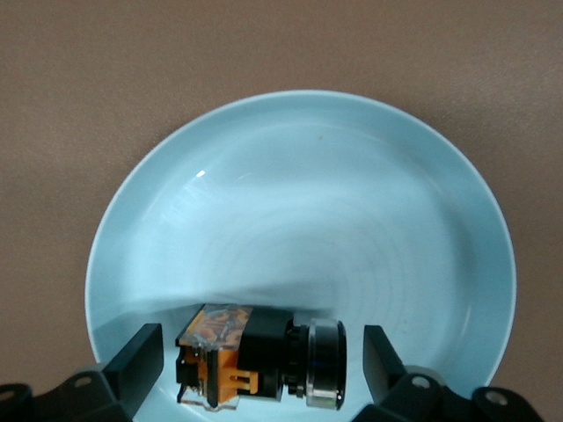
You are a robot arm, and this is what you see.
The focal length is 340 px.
Estimate the distance between the camera and pixel (293, 352). Measure in mm. No need to be exact. 135 millimetres
Tell me the distance from the camera to pixel (334, 55). Measure in mm. No need to be exact. 147 millimetres
how far between pixel (426, 33) and pixel (334, 55)
Measure in mm. No need to be exact. 41 millimetres
how far is pixel (293, 352) from pixel (458, 173) in real life
Measure in mm. No need to be exact. 100 millimetres
need distance pixel (468, 308) to pixel (129, 201)
Measure in mm. No need to be exact. 160 millimetres
